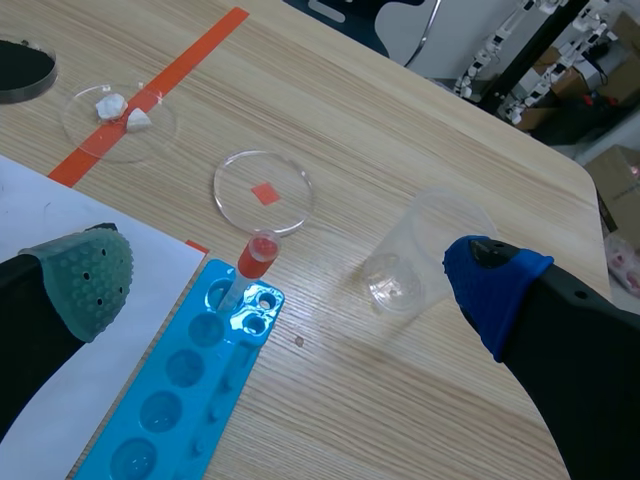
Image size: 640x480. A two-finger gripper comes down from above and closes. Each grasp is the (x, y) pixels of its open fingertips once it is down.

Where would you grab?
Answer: [[119, 149], [149, 100]]

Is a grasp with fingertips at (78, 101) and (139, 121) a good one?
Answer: No

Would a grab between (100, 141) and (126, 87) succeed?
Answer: Yes

